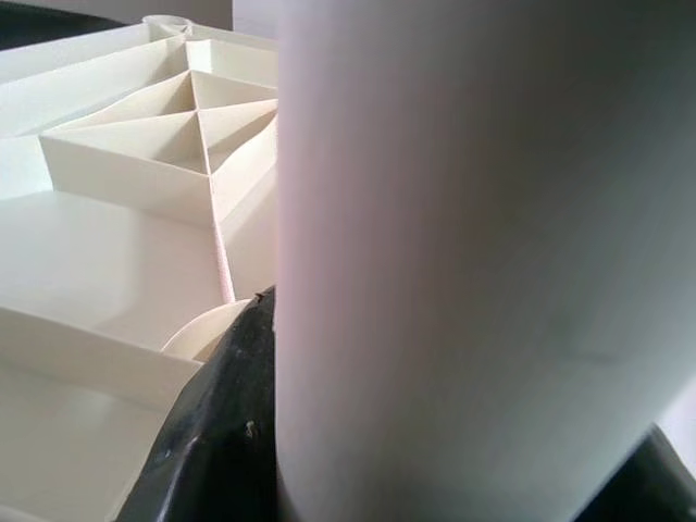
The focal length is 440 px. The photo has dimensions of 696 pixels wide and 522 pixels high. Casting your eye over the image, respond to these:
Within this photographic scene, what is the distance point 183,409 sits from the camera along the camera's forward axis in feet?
0.20

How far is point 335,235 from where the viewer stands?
0.05 metres

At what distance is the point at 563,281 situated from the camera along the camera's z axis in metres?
0.04

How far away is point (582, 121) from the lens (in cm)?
3.8

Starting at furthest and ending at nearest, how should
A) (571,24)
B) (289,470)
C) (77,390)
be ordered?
1. (77,390)
2. (289,470)
3. (571,24)

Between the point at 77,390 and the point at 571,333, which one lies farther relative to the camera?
the point at 77,390

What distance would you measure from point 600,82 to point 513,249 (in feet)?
0.05

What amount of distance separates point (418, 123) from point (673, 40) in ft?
0.07

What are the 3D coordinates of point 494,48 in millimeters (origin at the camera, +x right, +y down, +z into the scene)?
(13, -18, 37)

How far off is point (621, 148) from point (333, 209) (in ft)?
0.09

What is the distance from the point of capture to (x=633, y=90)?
0.123 feet

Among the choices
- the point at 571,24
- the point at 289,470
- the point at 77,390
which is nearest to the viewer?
the point at 571,24

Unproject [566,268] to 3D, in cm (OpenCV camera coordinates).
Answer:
(2.2, 0.1, 4.4)

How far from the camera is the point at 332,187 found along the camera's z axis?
0.161 ft

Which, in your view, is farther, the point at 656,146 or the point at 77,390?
the point at 77,390

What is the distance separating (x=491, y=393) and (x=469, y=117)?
0.03m

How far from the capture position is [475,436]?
0.177 ft

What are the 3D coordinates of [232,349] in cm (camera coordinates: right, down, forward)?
(-1.7, 1.4, 6.5)

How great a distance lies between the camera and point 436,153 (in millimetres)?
42

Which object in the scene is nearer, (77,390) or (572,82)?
(572,82)

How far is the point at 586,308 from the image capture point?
0.151 ft
